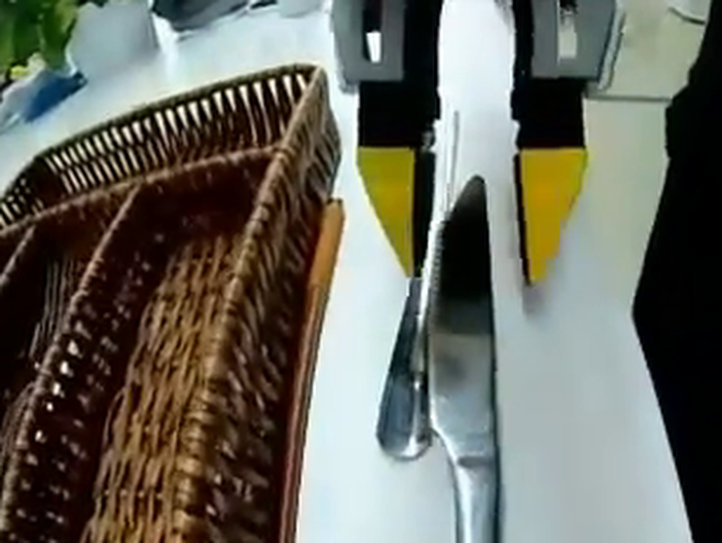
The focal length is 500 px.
Depth of the point at x=313, y=386 from the viewer? In centimetres, please.
=> 18.5 centimetres.
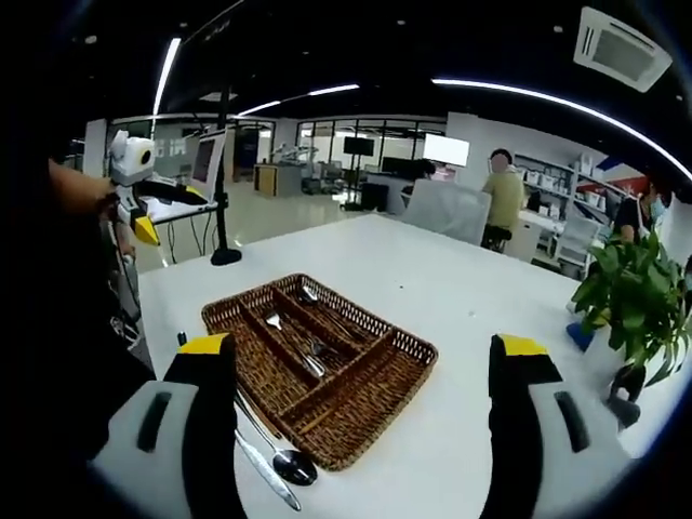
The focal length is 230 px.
Depth of the point at x=217, y=321 from the viewer? In centimetres, please.
=> 36.3 centimetres.
